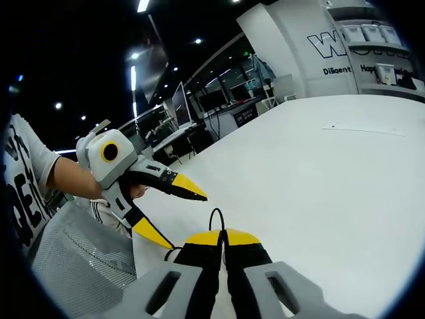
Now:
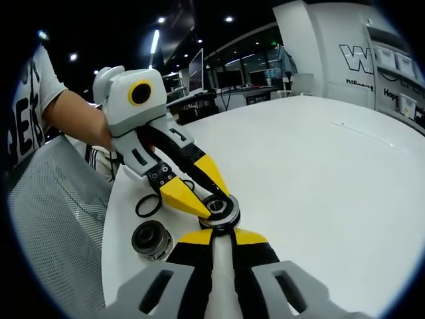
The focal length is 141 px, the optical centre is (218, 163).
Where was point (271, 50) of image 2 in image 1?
[245, 61]
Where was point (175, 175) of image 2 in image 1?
moved
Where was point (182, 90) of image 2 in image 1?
[170, 121]
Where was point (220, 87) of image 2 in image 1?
[206, 110]
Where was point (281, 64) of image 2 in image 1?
[258, 73]
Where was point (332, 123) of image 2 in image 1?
[322, 129]
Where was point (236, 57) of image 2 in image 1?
[214, 76]
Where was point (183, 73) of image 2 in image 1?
[167, 104]
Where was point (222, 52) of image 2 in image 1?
[199, 74]
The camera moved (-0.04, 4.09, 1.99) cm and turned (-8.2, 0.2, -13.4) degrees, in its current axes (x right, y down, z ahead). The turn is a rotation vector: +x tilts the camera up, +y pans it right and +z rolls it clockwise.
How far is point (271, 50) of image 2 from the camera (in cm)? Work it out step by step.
Same point in image 1: (245, 61)
Lens distortion: too large to triangulate
Depth ≈ 236.6 cm
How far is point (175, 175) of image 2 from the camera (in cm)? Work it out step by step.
Same point in image 1: it moved, so can't triangulate
Depth ≈ 12.3 cm
